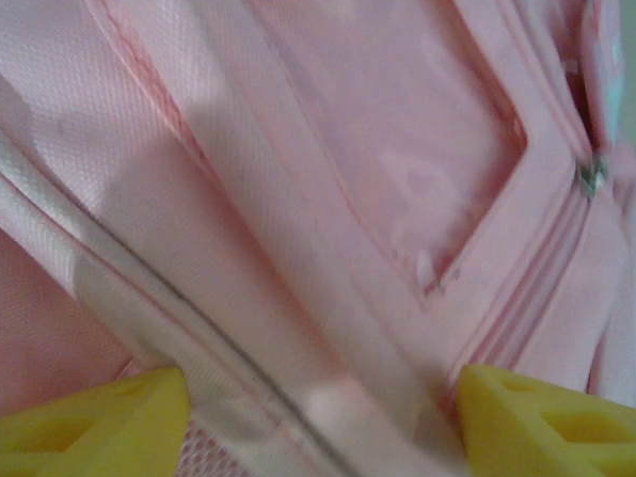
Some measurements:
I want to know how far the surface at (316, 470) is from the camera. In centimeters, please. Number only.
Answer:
8.7
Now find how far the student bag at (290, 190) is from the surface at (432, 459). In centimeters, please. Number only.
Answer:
6.6
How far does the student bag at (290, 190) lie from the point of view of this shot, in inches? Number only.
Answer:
3.3
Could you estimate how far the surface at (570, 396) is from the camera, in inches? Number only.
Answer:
3.0
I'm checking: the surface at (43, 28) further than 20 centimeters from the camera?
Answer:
No
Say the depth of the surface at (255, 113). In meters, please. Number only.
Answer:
0.085
